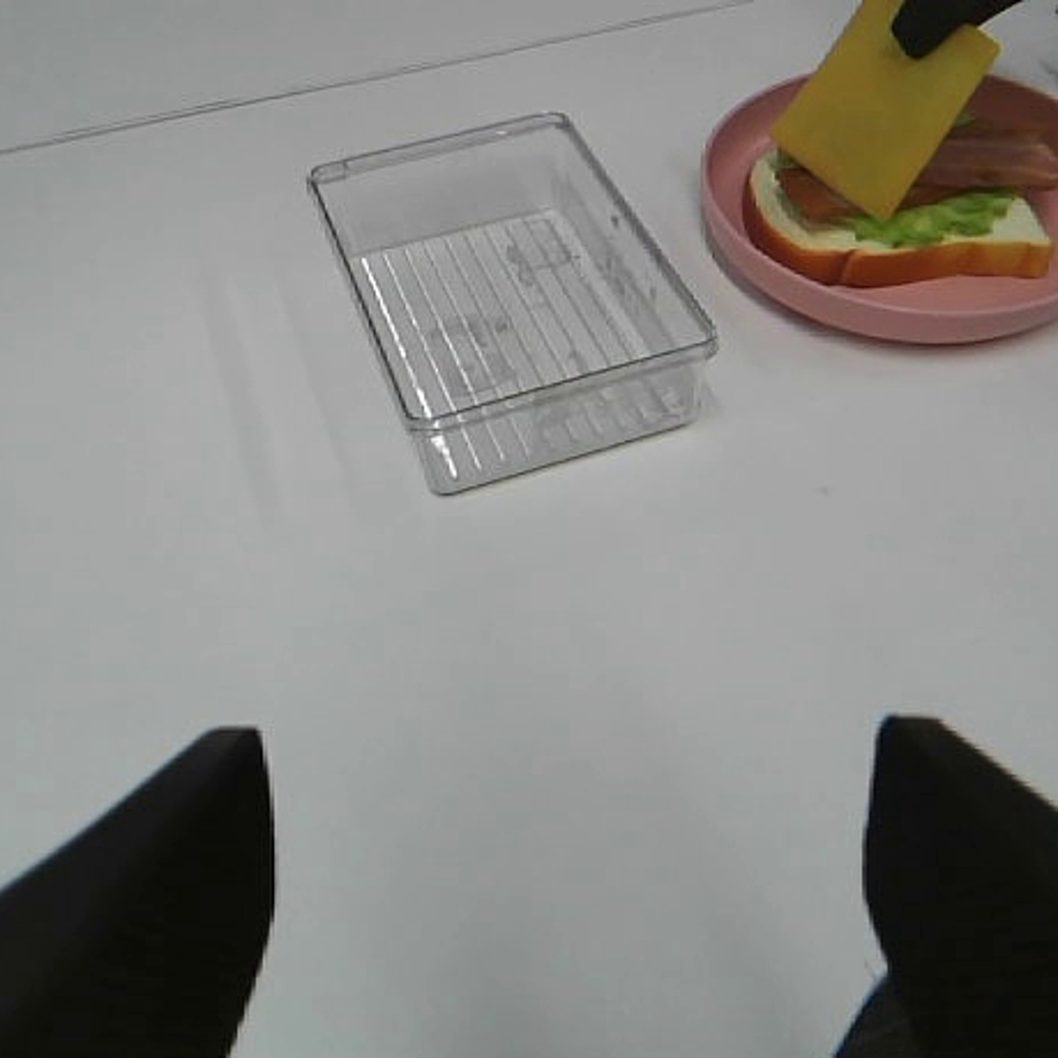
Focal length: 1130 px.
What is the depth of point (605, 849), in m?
0.373
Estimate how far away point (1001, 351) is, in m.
0.524
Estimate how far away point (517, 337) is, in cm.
53.9
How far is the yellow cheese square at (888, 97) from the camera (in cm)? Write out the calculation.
Real size ≈ 6.5 cm
Opposite edges: (828, 57), (943, 134)
Size in pixels = √((943 − 828)² + (134 − 57)²) = 138 px
Depth = focal length × real size ÷ size in pixels = 1130 × 6.5 ÷ 138 = 53.2 cm
